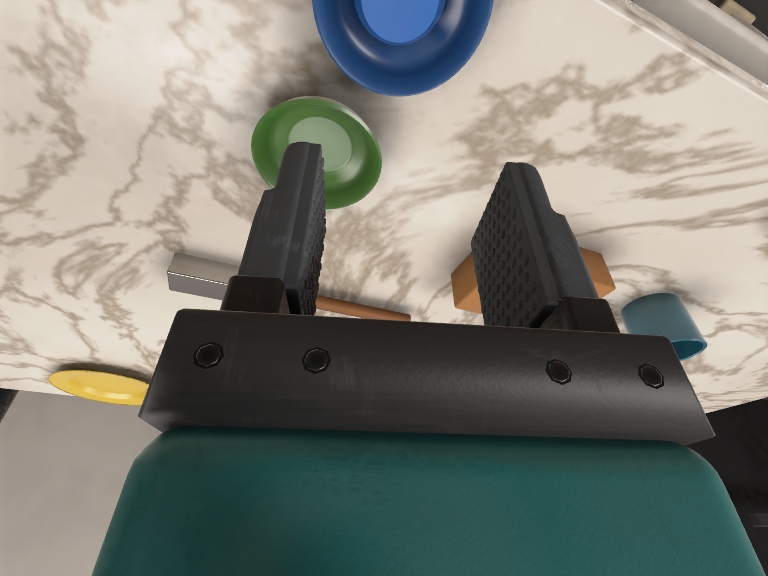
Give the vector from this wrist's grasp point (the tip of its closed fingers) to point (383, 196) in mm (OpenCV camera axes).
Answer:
(-8, -57, 229)

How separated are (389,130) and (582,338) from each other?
26.8 cm

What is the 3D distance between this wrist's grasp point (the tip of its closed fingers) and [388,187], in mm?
229

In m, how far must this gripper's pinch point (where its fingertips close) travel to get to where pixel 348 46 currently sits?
0.165

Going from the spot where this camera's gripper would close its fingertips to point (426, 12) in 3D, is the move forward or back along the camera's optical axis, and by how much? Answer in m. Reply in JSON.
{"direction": "forward", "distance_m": 0.081}

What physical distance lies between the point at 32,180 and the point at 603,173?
1.700 ft

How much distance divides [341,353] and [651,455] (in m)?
0.053

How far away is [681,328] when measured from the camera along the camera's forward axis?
0.451 metres

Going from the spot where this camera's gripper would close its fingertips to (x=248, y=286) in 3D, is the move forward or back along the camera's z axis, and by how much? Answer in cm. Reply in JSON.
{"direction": "back", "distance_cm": 5.1}

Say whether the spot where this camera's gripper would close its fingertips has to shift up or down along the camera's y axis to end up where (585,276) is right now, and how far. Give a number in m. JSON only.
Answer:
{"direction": "down", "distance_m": 0.028}

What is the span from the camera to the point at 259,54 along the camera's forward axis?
9.99 inches

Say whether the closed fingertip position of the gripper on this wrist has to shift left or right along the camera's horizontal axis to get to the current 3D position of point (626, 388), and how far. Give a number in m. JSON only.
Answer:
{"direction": "right", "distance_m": 0.036}

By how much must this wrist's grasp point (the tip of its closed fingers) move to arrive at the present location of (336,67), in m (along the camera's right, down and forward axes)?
(-0.041, -0.123, 0.133)

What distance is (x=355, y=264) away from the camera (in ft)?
1.451

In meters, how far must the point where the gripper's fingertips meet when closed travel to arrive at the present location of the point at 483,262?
0.034

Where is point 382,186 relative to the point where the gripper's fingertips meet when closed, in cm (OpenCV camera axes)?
(-0.9, -6.4, 21.9)

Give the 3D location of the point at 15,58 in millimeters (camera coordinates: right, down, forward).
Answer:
(-253, -158, 257)

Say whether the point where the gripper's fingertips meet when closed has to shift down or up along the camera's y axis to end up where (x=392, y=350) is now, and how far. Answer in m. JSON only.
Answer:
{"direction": "down", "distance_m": 0.041}

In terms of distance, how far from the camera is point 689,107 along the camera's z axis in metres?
0.283

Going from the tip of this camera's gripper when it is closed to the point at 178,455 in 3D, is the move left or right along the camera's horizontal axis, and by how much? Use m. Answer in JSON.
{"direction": "left", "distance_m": 0.037}
